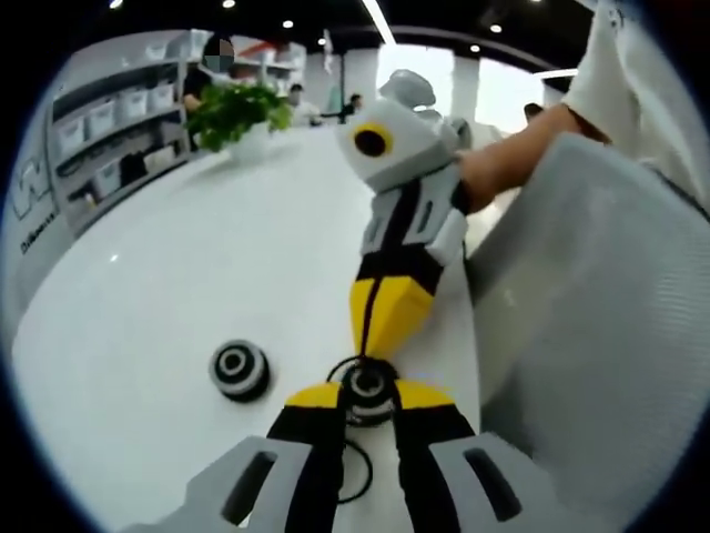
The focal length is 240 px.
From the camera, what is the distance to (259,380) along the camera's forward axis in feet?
0.429

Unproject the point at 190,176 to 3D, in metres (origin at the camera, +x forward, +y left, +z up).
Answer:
(0.628, 0.617, 0.347)

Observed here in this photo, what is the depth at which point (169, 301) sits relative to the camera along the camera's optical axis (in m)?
0.195

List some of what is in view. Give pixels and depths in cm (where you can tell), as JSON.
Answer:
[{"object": "small metal wheel", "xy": [369, 390], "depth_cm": 12.0}, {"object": "thin black rubber ring", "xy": [336, 366]}]

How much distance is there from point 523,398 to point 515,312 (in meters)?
0.080

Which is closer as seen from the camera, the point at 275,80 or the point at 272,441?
the point at 272,441

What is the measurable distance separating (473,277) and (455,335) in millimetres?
105

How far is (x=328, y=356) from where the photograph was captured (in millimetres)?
164

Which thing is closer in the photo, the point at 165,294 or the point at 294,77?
the point at 165,294

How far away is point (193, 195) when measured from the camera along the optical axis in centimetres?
44.7

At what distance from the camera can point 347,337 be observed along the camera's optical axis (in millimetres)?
179

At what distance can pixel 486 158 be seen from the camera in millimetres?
192

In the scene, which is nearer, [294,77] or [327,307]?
[327,307]

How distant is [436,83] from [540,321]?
5.367 meters

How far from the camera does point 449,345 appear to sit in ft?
0.562

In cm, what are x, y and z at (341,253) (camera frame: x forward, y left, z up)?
(26.0, 2.3, 2.1)

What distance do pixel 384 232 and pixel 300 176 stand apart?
15.98 inches

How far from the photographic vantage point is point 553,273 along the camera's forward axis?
15.1cm
